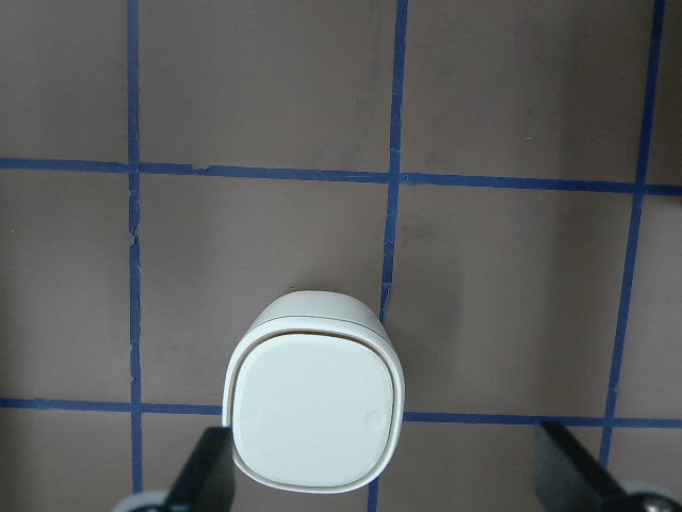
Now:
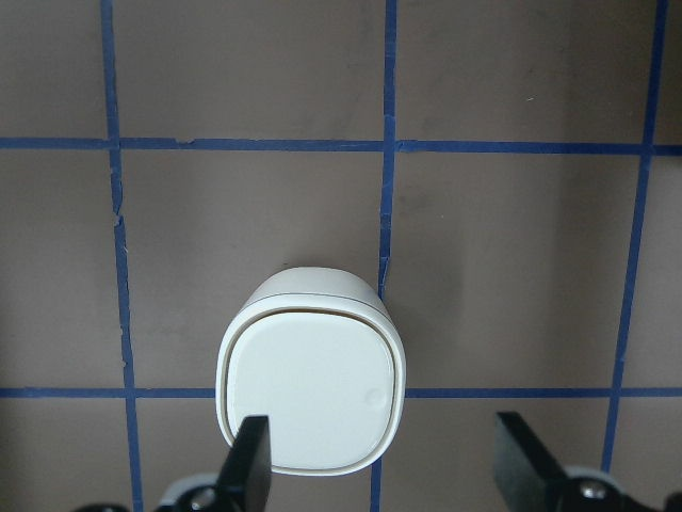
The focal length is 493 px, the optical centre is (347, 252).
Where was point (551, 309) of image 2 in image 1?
[546, 339]
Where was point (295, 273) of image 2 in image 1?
[301, 296]
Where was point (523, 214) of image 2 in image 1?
[521, 247]
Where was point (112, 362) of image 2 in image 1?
[120, 376]
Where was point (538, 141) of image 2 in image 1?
[536, 177]
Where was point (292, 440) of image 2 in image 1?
[293, 457]
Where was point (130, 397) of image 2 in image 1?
[136, 412]
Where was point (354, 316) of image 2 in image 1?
[357, 339]
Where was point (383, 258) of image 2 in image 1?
[385, 284]
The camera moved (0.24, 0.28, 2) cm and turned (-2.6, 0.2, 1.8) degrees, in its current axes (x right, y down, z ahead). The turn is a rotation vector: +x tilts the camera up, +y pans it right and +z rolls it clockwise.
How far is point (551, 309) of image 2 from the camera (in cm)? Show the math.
Match in image 1: (546, 339)
Lens distortion: small
With the camera's turn undone = (546, 339) rotated by (2.6, -0.2, -1.8) degrees = (545, 310)
Parallax in x = 545 - 551 = -6 px, too small to triangulate
Depth ≈ 47.3 cm
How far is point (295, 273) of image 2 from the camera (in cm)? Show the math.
Match in image 1: (301, 296)
Lens distortion: small
With the camera's turn undone = (301, 296) rotated by (2.6, -0.2, -1.8) degrees = (300, 275)
Parallax in x = 300 - 295 = 5 px, too small to triangulate
Depth ≈ 41.9 cm
